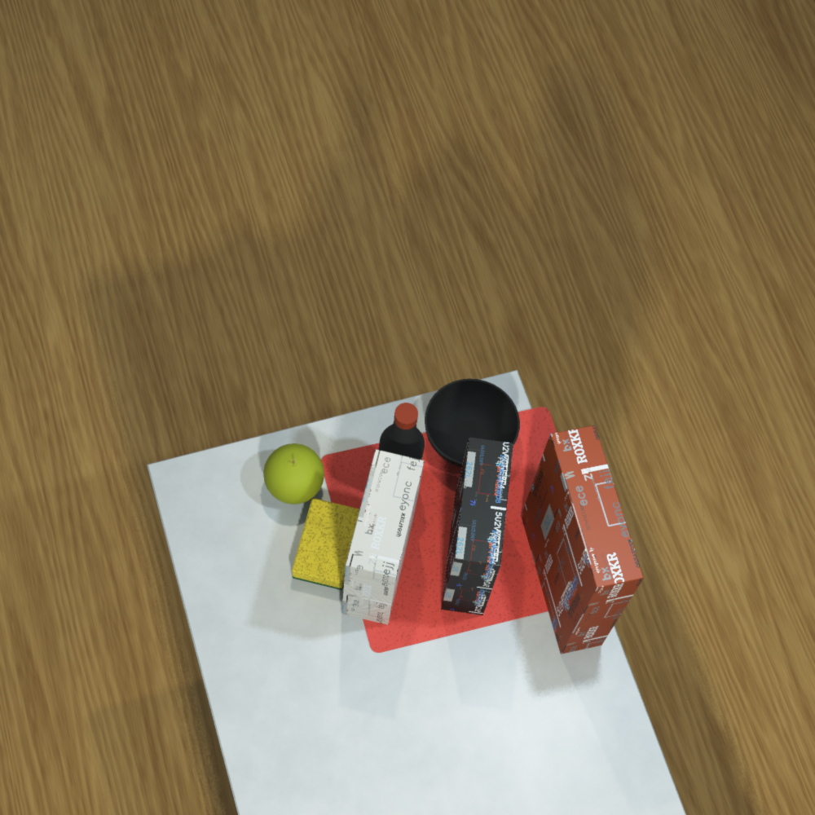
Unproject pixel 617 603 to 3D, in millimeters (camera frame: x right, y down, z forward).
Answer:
(259, 241, 1864)

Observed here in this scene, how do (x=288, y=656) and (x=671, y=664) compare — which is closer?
(x=288, y=656)

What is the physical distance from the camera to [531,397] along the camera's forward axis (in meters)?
2.866

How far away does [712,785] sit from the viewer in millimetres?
2572

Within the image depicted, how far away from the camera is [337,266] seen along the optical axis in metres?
2.961

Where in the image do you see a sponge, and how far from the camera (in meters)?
[325, 544], 2.045 meters

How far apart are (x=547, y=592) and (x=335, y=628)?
0.949 ft

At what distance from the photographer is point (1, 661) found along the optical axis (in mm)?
2587

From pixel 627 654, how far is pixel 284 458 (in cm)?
90.3

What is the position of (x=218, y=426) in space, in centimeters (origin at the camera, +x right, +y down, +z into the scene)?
(-34.9, 3.5, 280.0)

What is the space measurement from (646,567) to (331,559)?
0.882 meters

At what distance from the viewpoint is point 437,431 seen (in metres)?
2.145

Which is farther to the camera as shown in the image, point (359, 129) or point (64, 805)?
point (359, 129)

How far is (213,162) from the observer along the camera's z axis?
9.998ft

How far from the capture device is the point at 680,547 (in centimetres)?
275.4

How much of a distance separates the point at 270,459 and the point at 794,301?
4.467 feet

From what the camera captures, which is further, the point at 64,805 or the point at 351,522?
the point at 64,805

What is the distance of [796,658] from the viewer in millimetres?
2677
